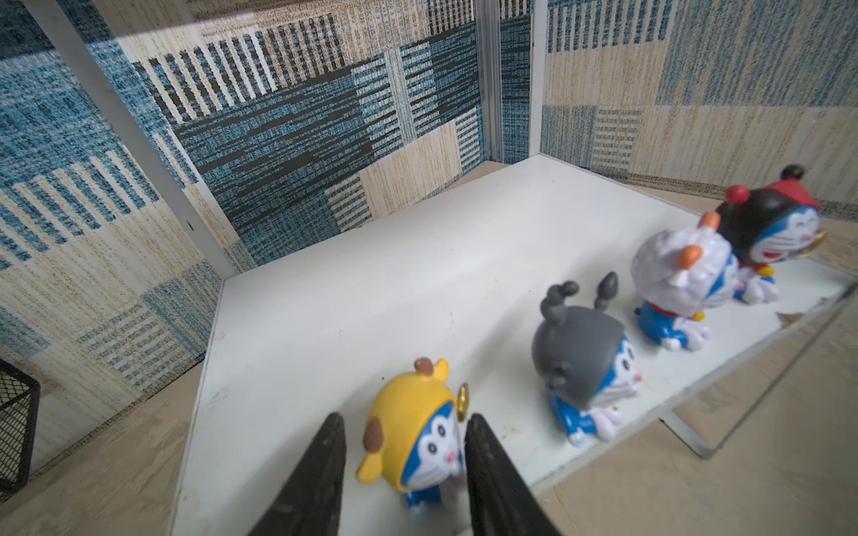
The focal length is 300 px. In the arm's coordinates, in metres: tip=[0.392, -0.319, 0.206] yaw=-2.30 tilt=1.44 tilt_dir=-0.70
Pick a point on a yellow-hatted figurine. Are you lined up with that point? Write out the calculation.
Yellow-hatted figurine: pixel (408, 399)
Spot straight below the gripper: (409, 432)
Gap right in the picture ≈ 0.003 m
Gap up in the picture ≈ 0.000 m
Picture right, in the arm's axes = (cos(yaw), sin(yaw)) = (cos(-2.30), sin(-2.30)) = (-0.666, -0.746)
Picture up, in the arm's axes = (-sin(yaw), cos(yaw)) = (0.746, -0.666)
Move = gap right · picture right + gap up · picture up = 0.003 · (-0.666, -0.746) + 0.000 · (0.746, -0.666) = (-0.002, -0.002) m
New position = tip + move = (0.392, -0.319) + (-0.002, -0.002) = (0.390, -0.321) m
Length of the move = √((-0.002)² + (-0.002)²) = 0.003 m
Lined up (within 0.02 m)? 0.003 < 0.02, so yes
